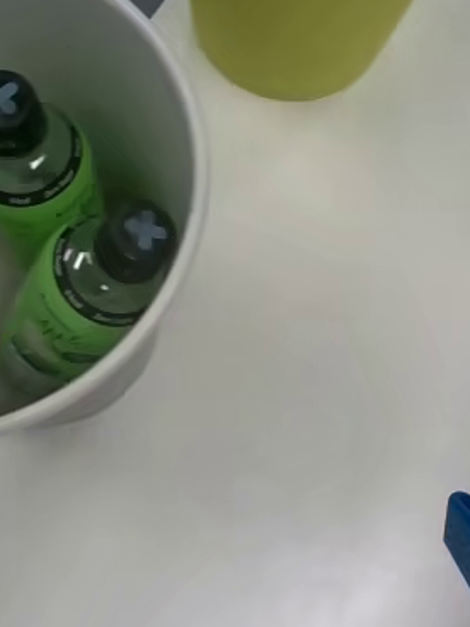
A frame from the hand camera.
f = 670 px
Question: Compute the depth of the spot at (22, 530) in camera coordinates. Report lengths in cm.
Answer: 43.0 cm

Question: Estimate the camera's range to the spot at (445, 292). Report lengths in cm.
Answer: 49.4 cm

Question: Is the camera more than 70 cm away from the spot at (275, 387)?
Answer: no

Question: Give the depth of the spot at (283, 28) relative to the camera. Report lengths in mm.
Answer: 432 mm

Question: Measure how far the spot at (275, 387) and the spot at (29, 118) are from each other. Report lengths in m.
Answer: 0.259 m

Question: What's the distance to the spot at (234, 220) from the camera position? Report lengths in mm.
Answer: 496 mm

